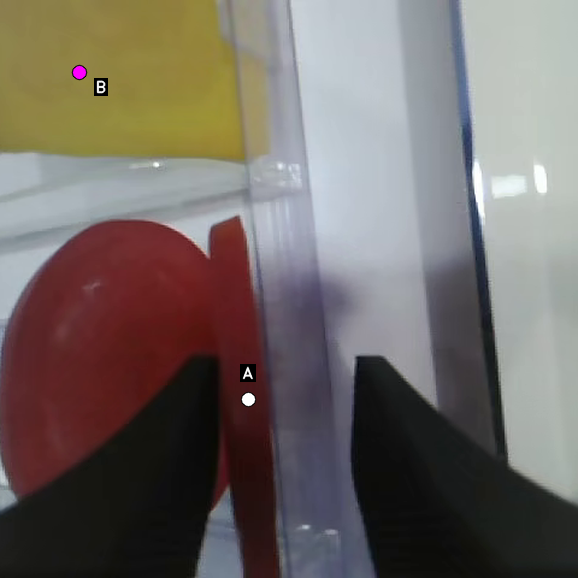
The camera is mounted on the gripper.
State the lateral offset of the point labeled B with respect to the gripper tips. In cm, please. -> Left 5.1cm
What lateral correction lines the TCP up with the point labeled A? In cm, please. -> Left 0.7cm
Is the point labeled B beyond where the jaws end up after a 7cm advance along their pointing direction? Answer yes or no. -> No
